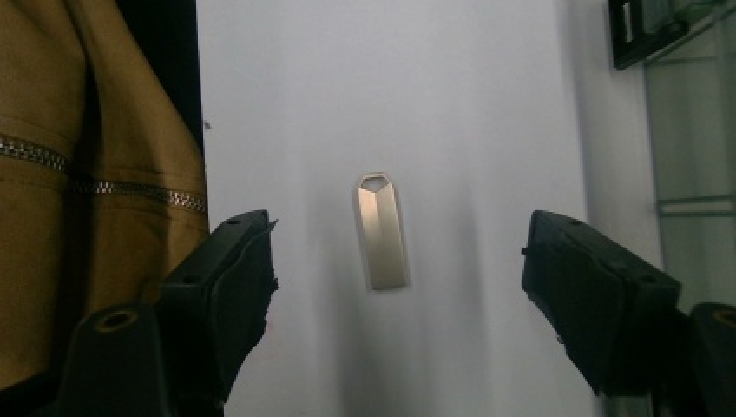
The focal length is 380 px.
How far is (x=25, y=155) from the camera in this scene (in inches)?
5.45

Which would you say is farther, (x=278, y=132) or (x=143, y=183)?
(x=143, y=183)

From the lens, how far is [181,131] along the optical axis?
19.3 centimetres

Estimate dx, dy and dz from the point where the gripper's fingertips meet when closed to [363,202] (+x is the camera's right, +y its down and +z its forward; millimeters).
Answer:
(-10, -8, 15)

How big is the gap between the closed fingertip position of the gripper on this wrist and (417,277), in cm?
2.4

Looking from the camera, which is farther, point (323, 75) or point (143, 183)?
point (143, 183)

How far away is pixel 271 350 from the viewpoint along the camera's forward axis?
5.17 inches

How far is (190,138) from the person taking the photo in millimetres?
196

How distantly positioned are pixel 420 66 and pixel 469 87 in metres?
0.018

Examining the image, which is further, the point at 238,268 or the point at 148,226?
the point at 148,226

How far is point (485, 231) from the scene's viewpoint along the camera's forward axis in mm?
127

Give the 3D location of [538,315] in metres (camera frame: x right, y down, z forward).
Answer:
(0.057, 0.036, 0.125)

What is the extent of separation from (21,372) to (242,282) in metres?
0.121

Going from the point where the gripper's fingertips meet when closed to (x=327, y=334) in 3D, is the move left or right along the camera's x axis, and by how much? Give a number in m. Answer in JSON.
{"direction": "left", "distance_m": 0.023}

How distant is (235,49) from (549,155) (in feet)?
0.377

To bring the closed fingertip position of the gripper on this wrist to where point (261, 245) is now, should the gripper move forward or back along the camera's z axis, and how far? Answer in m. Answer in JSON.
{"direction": "back", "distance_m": 0.023}

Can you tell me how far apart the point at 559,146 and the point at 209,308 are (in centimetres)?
11.6

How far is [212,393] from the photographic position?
67 millimetres

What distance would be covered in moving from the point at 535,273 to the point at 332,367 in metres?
0.075

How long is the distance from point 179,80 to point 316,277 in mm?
139

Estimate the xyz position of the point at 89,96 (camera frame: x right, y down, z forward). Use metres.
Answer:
(-0.142, -0.057, 0.191)

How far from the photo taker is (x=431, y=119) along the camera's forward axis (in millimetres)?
128

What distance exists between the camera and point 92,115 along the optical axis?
0.633 feet

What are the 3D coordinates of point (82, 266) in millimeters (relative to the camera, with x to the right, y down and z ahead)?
(-145, 30, 190)

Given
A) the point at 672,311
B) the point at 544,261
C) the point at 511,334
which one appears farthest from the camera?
the point at 511,334

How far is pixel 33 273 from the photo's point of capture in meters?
0.138

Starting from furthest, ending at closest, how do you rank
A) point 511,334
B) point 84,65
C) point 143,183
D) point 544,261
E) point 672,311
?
point 143,183
point 84,65
point 511,334
point 544,261
point 672,311
